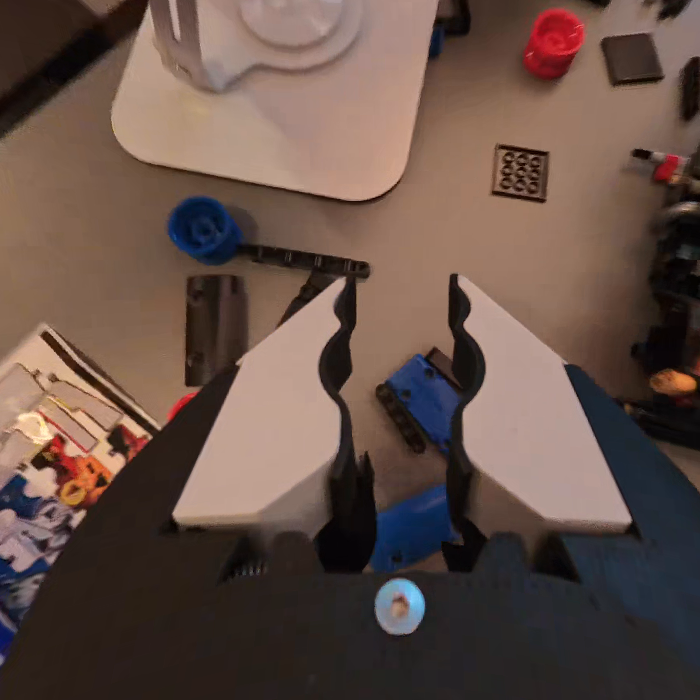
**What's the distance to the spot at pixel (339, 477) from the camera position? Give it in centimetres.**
about 7.4 centimetres

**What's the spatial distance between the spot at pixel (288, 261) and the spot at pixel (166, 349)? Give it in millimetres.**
about 78 millimetres

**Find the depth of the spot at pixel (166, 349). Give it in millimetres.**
about 227 millimetres

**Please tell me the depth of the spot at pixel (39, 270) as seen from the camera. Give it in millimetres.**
about 238 millimetres

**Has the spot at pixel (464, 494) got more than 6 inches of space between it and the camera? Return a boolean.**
false

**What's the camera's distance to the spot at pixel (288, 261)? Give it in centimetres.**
about 22.0 centimetres

